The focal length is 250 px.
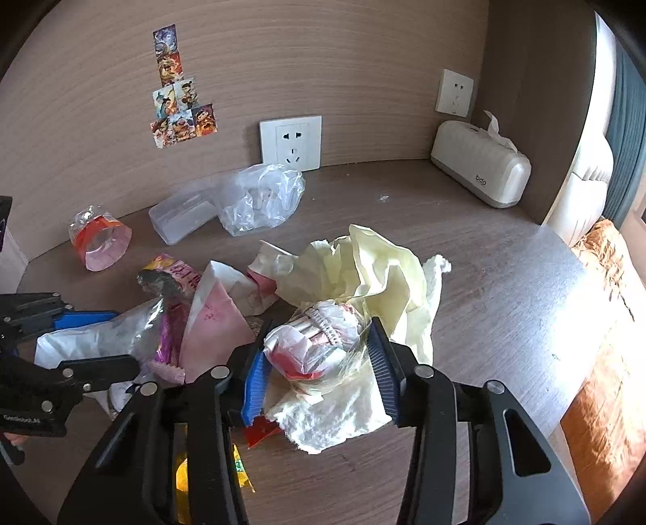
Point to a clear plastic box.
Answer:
[182, 218]

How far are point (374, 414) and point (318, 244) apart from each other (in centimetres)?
10.4

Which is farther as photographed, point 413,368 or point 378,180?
point 378,180

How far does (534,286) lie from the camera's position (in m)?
0.212

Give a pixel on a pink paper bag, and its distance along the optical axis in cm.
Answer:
(218,319), 12.5 cm

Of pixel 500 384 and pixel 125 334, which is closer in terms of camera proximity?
pixel 500 384

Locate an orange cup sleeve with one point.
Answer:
[101,242]

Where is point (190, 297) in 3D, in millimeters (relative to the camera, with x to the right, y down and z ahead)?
(-88, 21, 149)

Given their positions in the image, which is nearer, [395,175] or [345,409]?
[345,409]

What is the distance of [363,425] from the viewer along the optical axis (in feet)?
0.399

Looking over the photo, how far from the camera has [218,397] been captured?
6.7cm

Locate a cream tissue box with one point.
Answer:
[481, 162]

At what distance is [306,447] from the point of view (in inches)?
4.37

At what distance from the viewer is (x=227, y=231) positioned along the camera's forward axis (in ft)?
0.773

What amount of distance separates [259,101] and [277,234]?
17.8 cm

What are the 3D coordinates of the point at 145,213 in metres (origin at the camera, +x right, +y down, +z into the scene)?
(-0.251, -0.074, 0.283)

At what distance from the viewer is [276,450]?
12.0cm

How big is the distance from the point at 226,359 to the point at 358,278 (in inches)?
3.15

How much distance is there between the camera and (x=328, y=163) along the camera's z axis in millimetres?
360

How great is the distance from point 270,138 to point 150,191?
18.7 cm

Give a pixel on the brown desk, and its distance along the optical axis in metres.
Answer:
[485, 283], 0.214 metres

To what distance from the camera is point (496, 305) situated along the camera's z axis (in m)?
0.196
